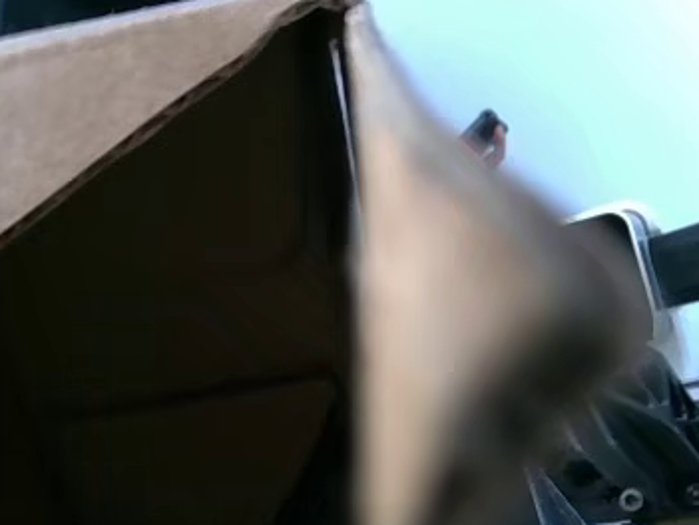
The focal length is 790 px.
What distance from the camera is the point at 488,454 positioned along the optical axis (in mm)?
69

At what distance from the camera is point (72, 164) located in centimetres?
5.5

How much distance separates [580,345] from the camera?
0.06 meters

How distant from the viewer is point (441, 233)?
74mm

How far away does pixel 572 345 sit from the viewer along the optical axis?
0.192ft

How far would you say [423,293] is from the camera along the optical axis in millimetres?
73

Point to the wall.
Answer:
(566,62)

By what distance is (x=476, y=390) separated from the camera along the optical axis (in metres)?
0.07

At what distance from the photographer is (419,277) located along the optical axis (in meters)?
0.07
